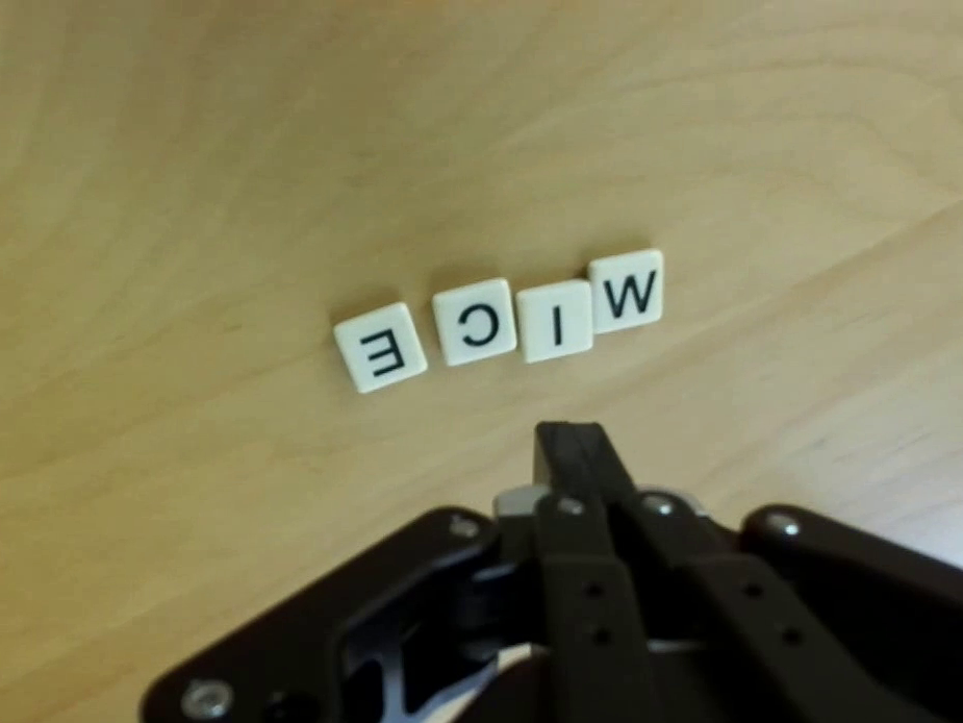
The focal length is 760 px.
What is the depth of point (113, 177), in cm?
15.5
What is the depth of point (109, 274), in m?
0.164
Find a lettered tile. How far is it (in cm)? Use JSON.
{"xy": [378, 342], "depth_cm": 18.2}
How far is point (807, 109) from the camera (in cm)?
18.0
